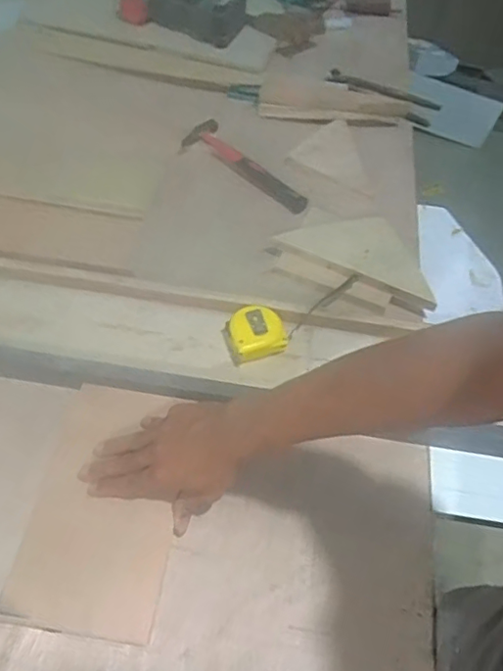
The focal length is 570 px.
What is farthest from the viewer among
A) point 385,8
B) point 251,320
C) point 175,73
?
point 385,8

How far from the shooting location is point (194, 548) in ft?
1.938

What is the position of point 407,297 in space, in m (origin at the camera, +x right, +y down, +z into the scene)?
(0.217, -0.053, 0.790)

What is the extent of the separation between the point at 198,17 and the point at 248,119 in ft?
1.123

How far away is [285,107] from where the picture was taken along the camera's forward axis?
1.087 meters

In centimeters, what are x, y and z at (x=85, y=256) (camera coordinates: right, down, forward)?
(-24.7, -11.8, 85.4)

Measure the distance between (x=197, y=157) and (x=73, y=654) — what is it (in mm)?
794

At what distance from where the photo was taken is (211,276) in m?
0.852

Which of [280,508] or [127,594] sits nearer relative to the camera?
[127,594]

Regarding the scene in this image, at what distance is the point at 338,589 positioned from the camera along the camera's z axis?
57.3 centimetres

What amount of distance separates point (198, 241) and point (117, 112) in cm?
36.4

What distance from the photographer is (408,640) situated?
1.803 ft

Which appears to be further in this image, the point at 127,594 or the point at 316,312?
the point at 316,312

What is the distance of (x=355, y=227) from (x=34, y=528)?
58.1cm

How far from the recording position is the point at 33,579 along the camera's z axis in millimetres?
545

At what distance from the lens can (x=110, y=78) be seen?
3.883ft

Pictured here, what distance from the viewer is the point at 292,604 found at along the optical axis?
0.562m

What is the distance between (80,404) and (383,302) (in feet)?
1.388

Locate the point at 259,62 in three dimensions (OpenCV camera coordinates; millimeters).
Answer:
(20, -641, 1339)

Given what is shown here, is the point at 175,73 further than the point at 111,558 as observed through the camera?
Yes

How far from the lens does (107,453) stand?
614mm

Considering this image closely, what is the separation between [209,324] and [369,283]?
232mm

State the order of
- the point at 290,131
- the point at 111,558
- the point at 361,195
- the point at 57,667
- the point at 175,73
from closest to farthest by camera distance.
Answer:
the point at 57,667 → the point at 111,558 → the point at 361,195 → the point at 290,131 → the point at 175,73
